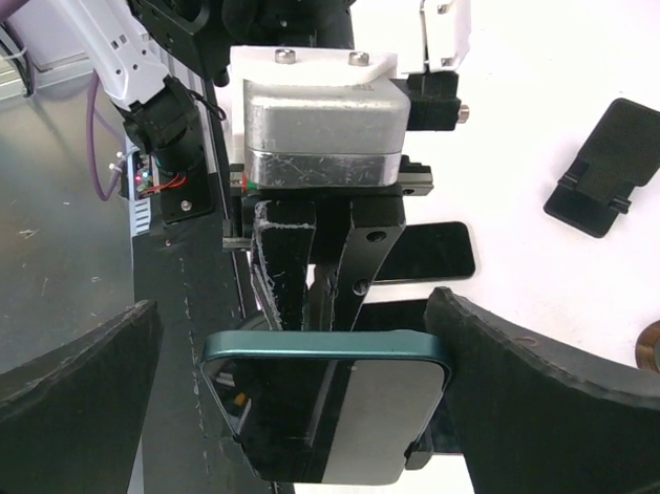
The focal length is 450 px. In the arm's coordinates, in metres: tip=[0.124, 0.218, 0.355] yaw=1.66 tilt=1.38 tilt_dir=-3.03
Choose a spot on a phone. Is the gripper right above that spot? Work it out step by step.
Phone: pixel (439, 241)
Going straight down, the gripper lands at: (344, 427)
Offset right in the image: about 0.120 m
Offset up in the image: about 0.199 m
Image right, in the arm's axes = (cos(yaw), sin(yaw)) = (cos(1.66), sin(1.66)) = (-0.089, 0.996)
Image up, in the arm's axes = (-sin(yaw), cos(yaw)) = (-0.996, -0.089)
Move = offset right * image right + offset up * image up = 0.120 * (-0.089, 0.996) + 0.199 * (-0.996, -0.089) = (-0.209, 0.102) m
New position = tip + move = (0.124, 0.218) + (-0.209, 0.102) = (-0.085, 0.320) m
Length of the move = sqrt((-0.209)^2 + 0.102^2) = 0.233 m
Lined up (within 0.02 m)? 0.233 >= 0.02, so no
